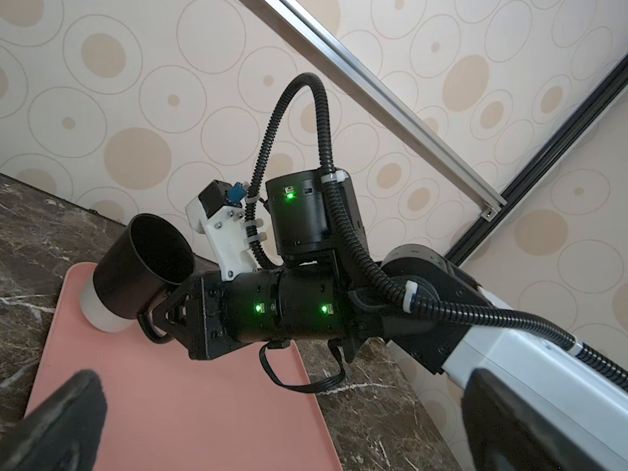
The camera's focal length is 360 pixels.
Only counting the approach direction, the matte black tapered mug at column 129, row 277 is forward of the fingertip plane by 224 mm.
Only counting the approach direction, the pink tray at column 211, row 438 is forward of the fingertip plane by 175 mm.
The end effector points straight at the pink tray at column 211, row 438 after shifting 76 mm to the left and 324 mm down.
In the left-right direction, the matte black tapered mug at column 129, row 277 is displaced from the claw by 152 mm to the left.
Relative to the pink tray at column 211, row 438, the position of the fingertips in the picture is higher.
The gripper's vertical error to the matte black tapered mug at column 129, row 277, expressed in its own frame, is 153 mm down.
